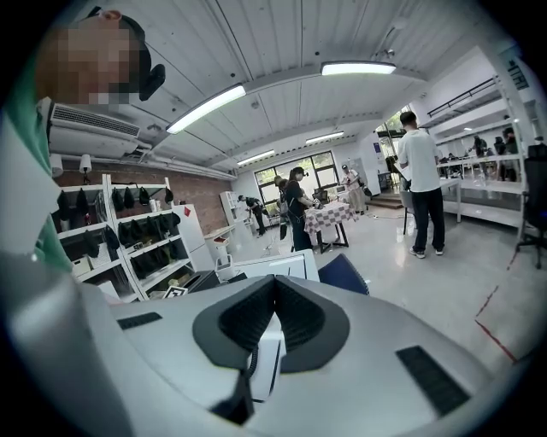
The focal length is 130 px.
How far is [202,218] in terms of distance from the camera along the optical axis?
11.659 feet

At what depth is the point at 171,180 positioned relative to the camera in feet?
8.76

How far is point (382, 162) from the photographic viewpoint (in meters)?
4.27

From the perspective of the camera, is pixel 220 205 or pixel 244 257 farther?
pixel 220 205

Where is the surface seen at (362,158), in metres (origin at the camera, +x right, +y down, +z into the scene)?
(3.473, -2.268, 4.365)

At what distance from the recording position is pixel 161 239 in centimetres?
167.4

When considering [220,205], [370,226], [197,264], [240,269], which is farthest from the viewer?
[220,205]

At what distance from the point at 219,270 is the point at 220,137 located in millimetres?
3259

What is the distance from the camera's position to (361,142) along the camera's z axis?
4261 millimetres

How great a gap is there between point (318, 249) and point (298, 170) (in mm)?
1573

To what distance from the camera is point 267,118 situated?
100.24 inches

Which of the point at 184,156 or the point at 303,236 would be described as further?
the point at 184,156

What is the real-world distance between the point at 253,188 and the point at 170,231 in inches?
135.83

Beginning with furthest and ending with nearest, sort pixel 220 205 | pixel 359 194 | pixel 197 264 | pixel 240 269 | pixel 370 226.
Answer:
pixel 220 205
pixel 359 194
pixel 370 226
pixel 197 264
pixel 240 269

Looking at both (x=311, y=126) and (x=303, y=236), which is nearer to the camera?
(x=303, y=236)

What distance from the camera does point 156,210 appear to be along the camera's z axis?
63.12 inches

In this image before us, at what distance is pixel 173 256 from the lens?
5.430 feet

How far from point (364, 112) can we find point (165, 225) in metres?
5.39

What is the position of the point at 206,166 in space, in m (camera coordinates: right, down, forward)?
(-2.307, -1.607, 3.870)

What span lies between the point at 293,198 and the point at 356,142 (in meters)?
4.51

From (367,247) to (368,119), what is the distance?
3748 millimetres

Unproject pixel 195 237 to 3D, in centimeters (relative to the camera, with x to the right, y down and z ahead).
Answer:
(-158.7, 44.9, 229.9)

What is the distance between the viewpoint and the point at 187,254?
1960 mm
